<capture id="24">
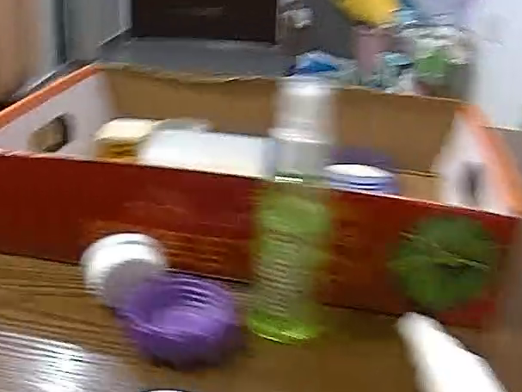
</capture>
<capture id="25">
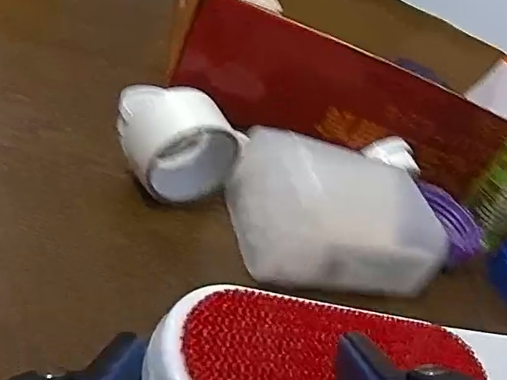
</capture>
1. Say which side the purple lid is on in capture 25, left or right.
Right
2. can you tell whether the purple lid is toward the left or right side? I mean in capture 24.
Left
